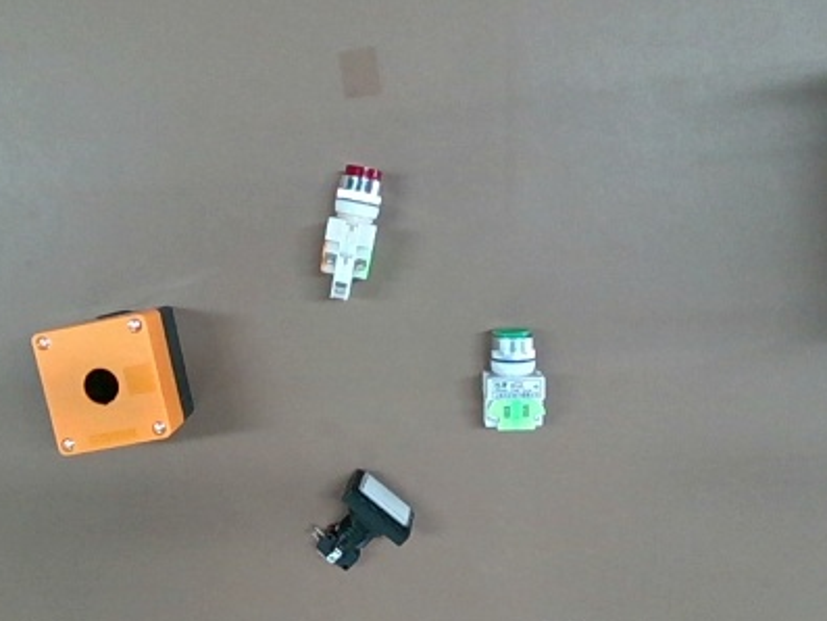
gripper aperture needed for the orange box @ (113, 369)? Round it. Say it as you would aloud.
eight centimetres
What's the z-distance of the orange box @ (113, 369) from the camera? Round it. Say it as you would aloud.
forty-nine centimetres
